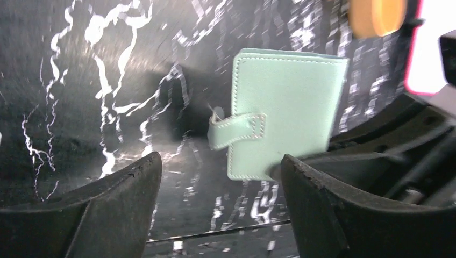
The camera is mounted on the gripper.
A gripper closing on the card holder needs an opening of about 7.9cm.
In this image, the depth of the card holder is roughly 15.5cm.
